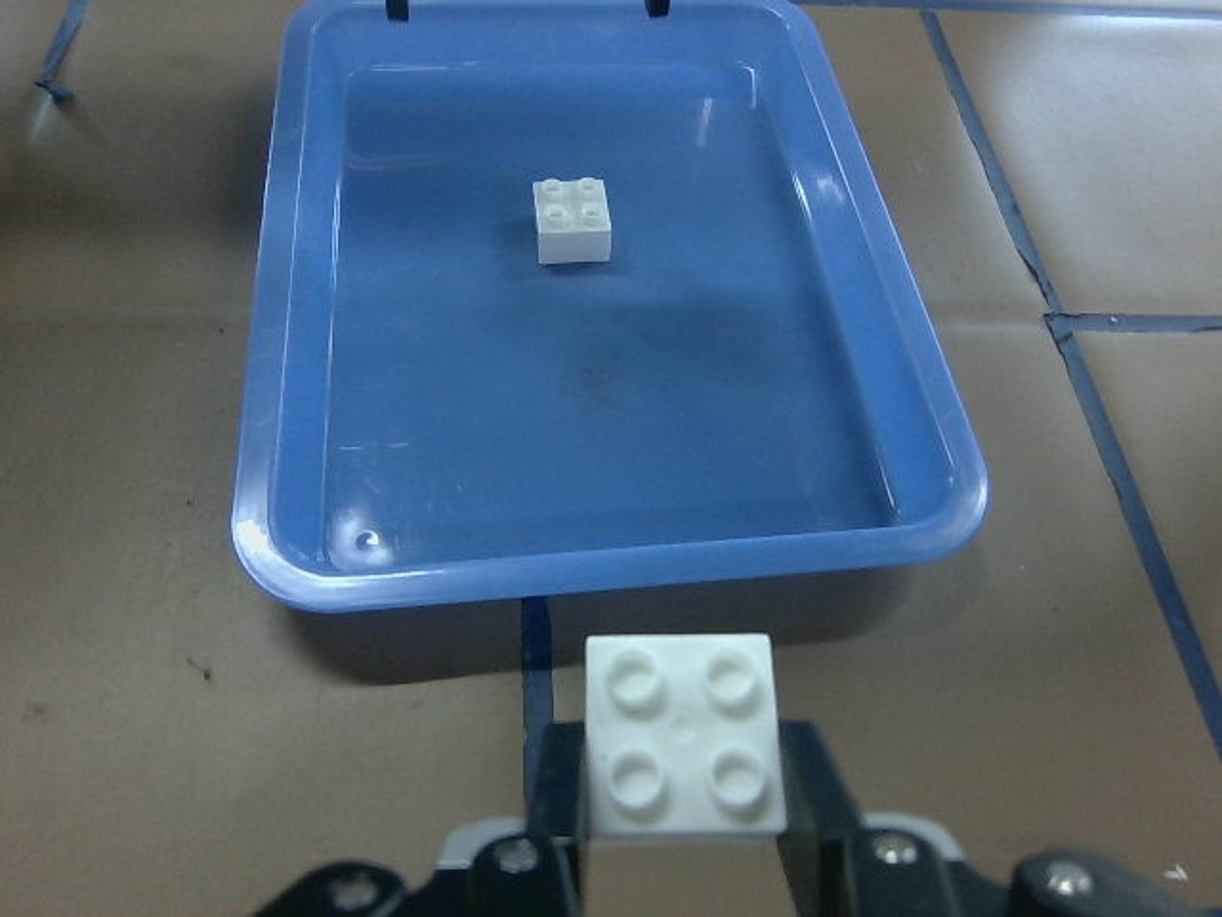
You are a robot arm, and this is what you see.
What's the camera depth reading for the rectangular blue plastic tray at (722,402)?
[A] 10 centimetres
[B] 19 centimetres
[C] 37 centimetres
Answer:
C
2 centimetres wide hole, the block at (680,707) pass or not
[A] Yes
[B] No
Answer:
B
Depth to the block at (680,707), please.
[A] 15 centimetres
[B] 7 centimetres
Answer:
A
